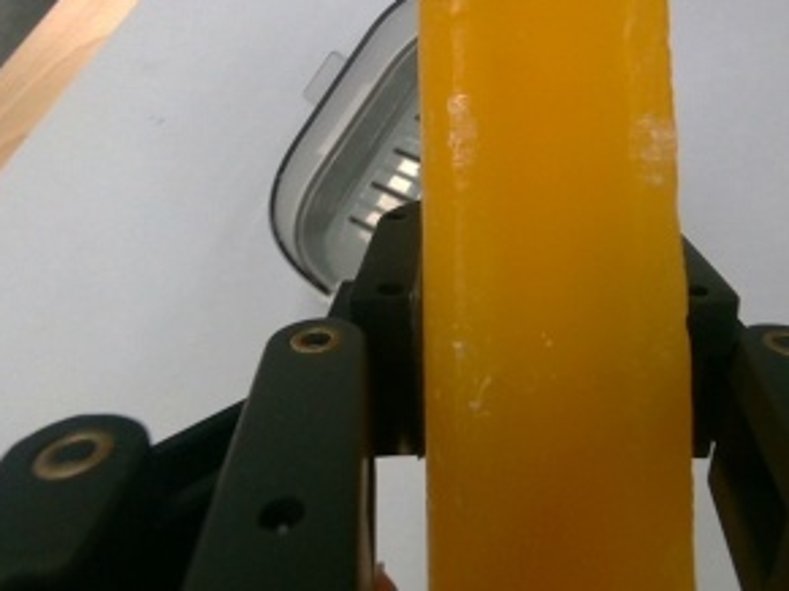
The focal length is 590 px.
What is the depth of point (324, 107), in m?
0.20
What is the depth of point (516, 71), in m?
0.08
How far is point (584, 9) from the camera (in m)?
0.08
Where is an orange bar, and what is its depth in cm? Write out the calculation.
Location: (557, 359)
Edges: (423, 267), (681, 263)
Size in pixels = √((681 − 423)² + (267 − 263)²) = 258 px
Actual size ≈ 3.4 cm
Distance = focal length × actual size / size in pixels = 590 × 3.4 / 258 = 7.8 cm
